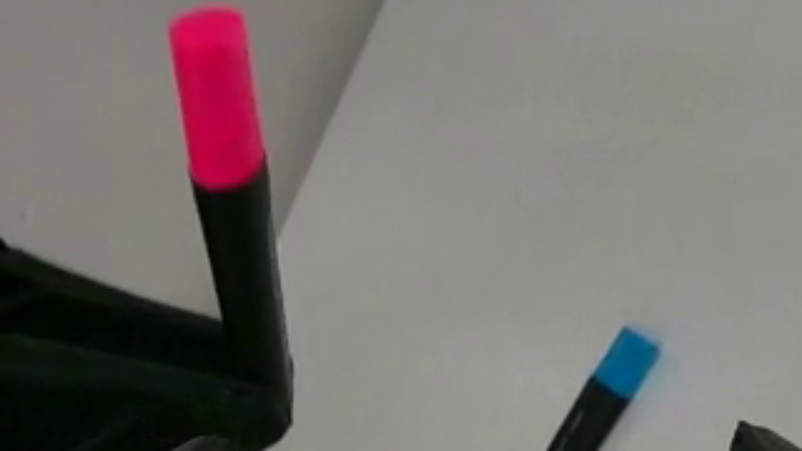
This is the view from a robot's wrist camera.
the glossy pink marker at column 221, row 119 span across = 1.5 cm
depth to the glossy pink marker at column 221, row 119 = 21.0 cm
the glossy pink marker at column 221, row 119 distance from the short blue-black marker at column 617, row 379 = 33.5 cm
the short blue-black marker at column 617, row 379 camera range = 51.7 cm
